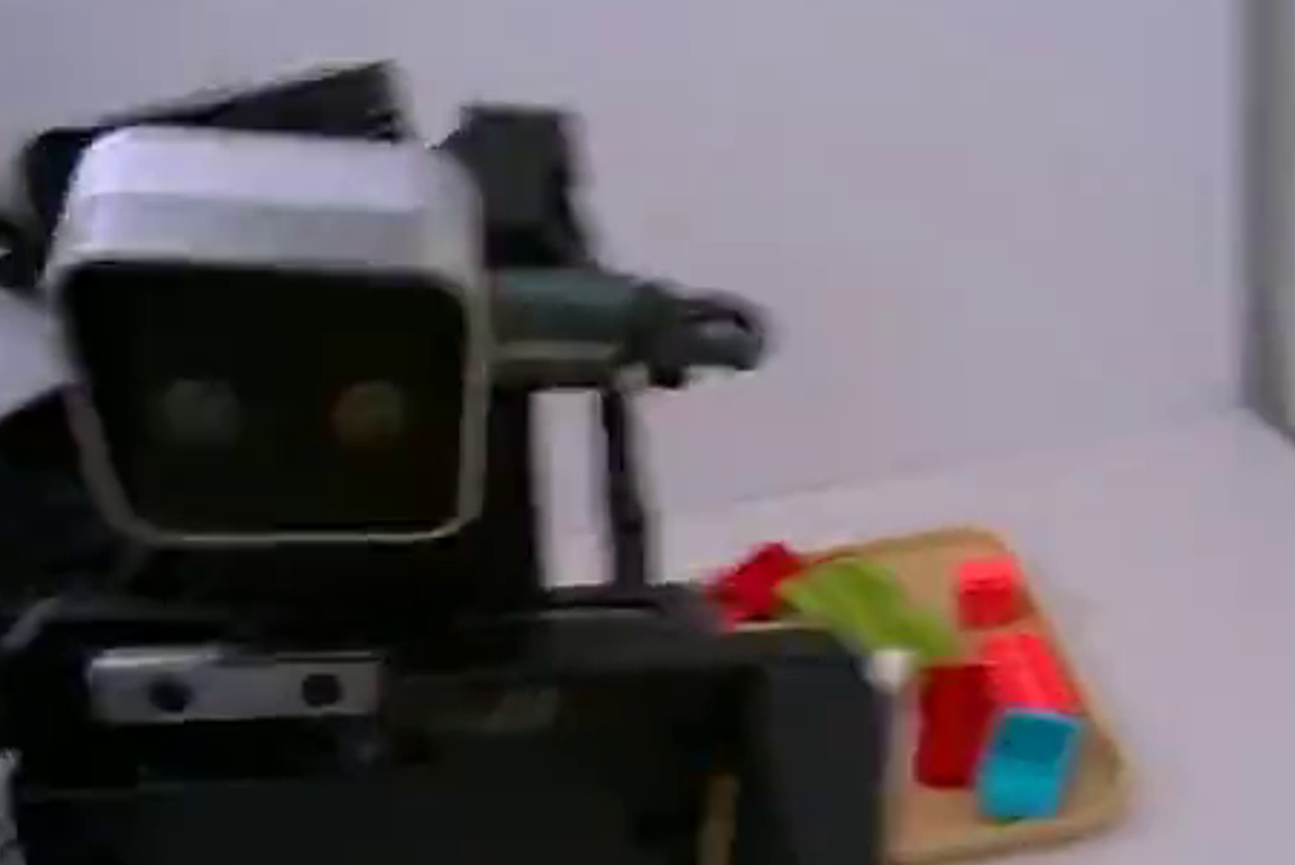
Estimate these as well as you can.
* **required jaw opening for the block at (1029, 762) (cm):** 3.9
* **depth to the block at (1029, 762) (cm):** 47.3
